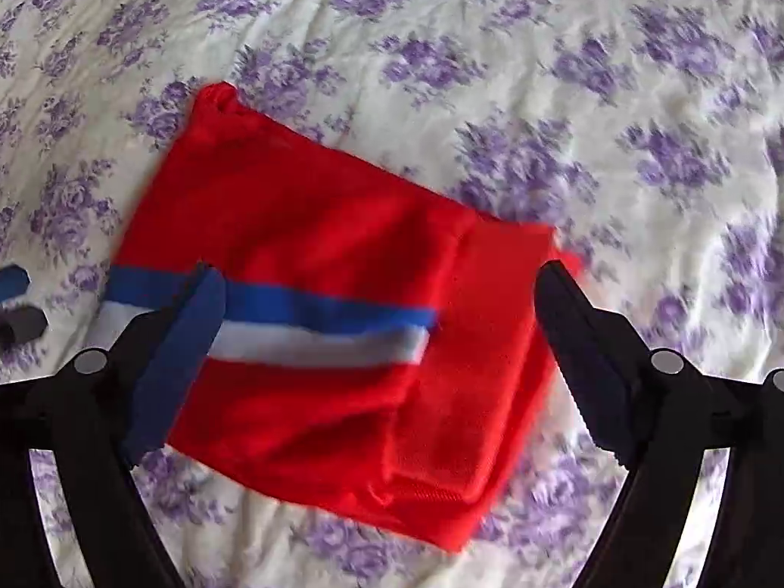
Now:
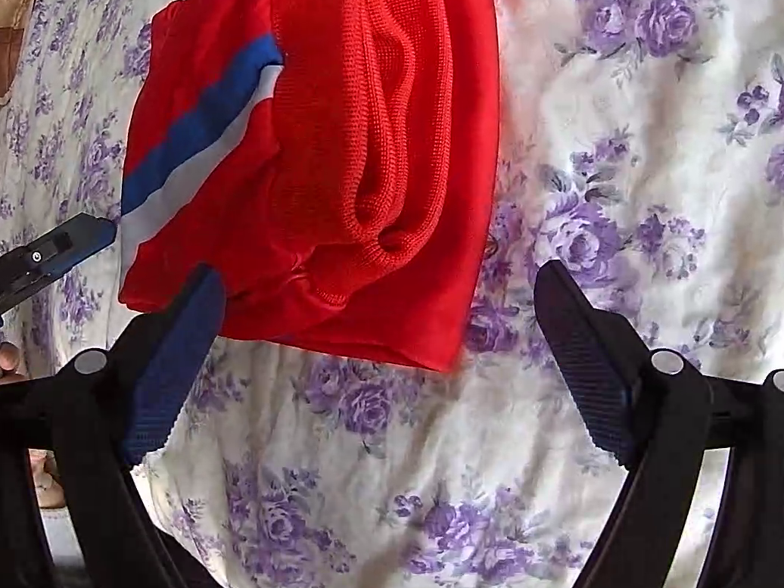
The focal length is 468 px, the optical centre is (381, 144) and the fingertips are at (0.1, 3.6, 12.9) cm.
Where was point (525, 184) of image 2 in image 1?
[542, 443]
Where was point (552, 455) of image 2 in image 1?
out of view
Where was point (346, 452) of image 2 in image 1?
[337, 587]
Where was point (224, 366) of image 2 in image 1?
[207, 489]
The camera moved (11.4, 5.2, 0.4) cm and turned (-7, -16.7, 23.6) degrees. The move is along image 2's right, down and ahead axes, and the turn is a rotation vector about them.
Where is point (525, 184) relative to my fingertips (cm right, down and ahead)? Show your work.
Same point in image 1: (542, 443)
Lens distortion: too large to triangulate
Depth ~ 14.2 cm
Right of the camera ~ 4.5 cm
Down from the camera ~ 1.3 cm
Offset = (right, down, depth) - fingertips = (4.5, 1.3, 14.2) - (0.1, 3.6, 12.9) = (4.4, -2.3, 1.3) cm
Would closing now pinch that exact spot? no
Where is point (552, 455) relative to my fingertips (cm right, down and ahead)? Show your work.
Same point in image 1: out of view, so can't triangulate
Depth ~ 11.0 cm
Right of the camera ~ 5.1 cm
Down from the camera ~ 9.3 cm
Offset = (right, down, depth) - fingertips = (5.1, 9.3, 11.0) - (0.1, 3.6, 12.9) = (5.0, 5.7, -1.9) cm
Would closing now pinch that exact spot? no
